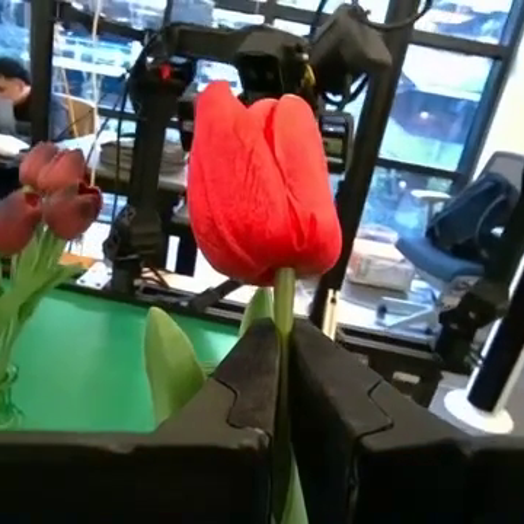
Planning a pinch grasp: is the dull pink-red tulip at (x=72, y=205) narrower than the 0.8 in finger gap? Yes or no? no
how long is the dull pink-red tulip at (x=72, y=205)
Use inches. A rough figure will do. 2 in
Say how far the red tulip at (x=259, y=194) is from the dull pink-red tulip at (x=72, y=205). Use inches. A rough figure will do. 10 in
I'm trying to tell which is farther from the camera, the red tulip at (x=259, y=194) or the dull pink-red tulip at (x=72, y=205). the dull pink-red tulip
